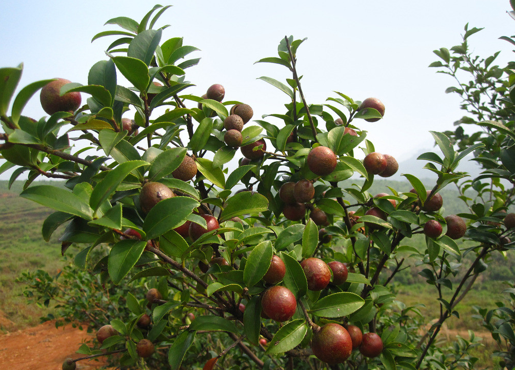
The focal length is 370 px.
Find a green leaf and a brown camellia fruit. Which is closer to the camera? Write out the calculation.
Green leaf: pixel (58, 200), depth: about 28.3 cm
Brown camellia fruit: pixel (332, 344), depth: about 33.0 cm
Comparison: 28.3 < 33.0
Closer: green leaf
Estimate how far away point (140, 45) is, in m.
0.365
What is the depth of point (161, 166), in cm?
34.1
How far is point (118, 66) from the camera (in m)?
0.332
